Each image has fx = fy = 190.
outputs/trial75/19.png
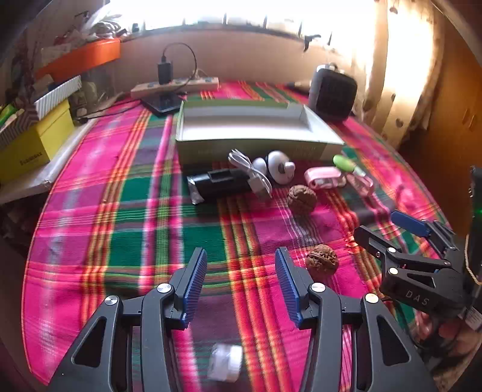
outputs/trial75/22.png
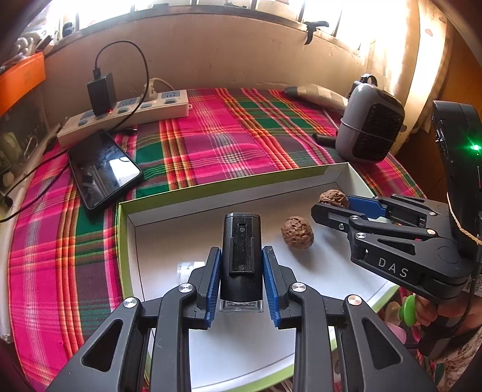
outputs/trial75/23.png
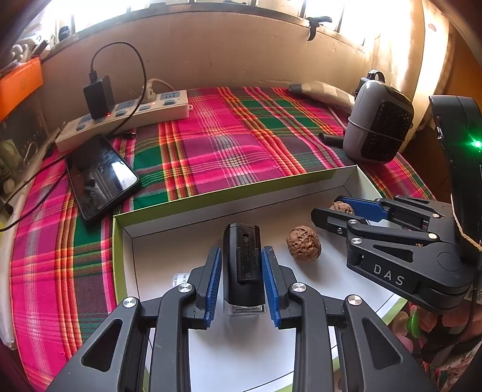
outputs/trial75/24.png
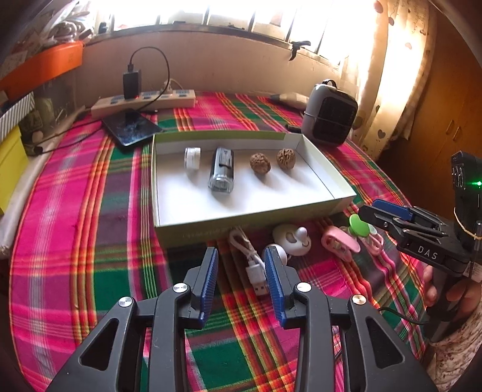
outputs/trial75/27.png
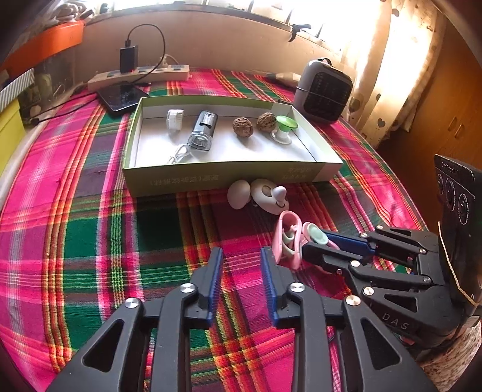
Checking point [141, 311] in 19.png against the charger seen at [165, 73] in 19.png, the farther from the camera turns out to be the charger seen at [165, 73] in 19.png.
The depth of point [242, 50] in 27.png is 44 cm.
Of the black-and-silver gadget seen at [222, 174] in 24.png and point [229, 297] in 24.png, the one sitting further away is the black-and-silver gadget seen at [222, 174] in 24.png.
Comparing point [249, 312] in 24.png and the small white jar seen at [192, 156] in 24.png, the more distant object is the small white jar seen at [192, 156] in 24.png.
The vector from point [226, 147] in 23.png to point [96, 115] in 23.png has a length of 23 cm.
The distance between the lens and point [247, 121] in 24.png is 37 cm.
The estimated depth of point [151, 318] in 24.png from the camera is 6 cm.
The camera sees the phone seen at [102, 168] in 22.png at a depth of 17 cm.
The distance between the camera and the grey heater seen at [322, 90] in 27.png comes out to 29 cm.
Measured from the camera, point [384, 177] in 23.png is 24 cm away.
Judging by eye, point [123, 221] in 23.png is 12 cm from the camera.
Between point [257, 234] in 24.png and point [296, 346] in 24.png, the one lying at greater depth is point [257, 234] in 24.png.
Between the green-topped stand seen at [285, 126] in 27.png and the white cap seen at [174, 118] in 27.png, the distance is 14 cm.
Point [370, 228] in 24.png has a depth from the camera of 20 cm.
